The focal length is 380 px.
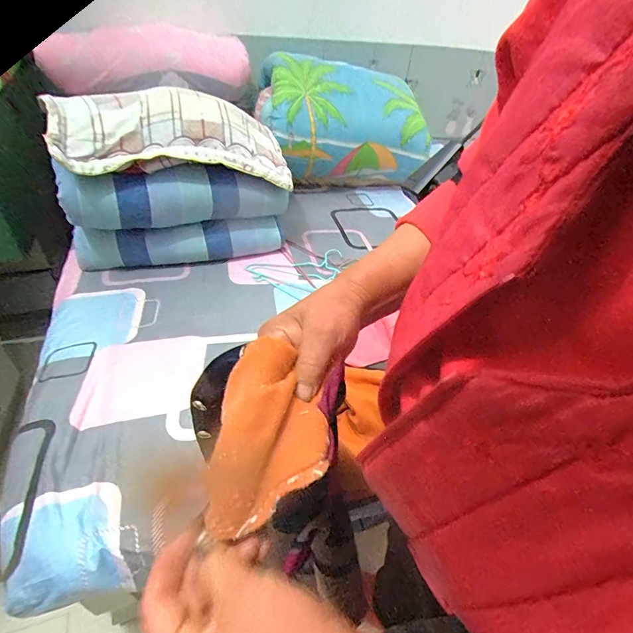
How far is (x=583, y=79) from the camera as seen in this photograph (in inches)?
6.37

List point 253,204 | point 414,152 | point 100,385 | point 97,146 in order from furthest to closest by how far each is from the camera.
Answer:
point 414,152 → point 253,204 → point 97,146 → point 100,385

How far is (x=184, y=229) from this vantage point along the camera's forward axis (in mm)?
1102

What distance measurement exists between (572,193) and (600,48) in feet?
0.208

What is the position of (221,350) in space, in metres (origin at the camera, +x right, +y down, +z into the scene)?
(-0.239, 0.084, 0.948)

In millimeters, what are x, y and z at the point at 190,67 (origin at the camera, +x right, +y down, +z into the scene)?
(-477, -941, 1428)

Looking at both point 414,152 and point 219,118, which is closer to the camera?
point 219,118

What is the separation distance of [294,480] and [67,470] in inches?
26.08

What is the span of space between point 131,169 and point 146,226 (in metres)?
0.173

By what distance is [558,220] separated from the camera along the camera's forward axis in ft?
0.503

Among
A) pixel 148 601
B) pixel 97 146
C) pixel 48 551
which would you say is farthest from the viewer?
pixel 97 146

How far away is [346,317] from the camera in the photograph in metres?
0.292

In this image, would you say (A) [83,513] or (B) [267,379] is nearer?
(B) [267,379]

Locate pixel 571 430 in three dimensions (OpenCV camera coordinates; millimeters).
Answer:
(79, 35, 117)

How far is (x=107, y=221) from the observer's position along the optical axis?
1.016 m

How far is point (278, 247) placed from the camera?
48.94 inches

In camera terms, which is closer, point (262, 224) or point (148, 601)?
point (148, 601)

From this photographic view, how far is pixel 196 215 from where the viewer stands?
107.9 cm

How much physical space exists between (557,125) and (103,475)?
2.648 ft

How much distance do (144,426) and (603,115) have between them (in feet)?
2.715

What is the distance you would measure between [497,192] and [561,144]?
0.114ft

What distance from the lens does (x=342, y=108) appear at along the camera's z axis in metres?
1.351

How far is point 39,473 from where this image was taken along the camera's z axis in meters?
0.682
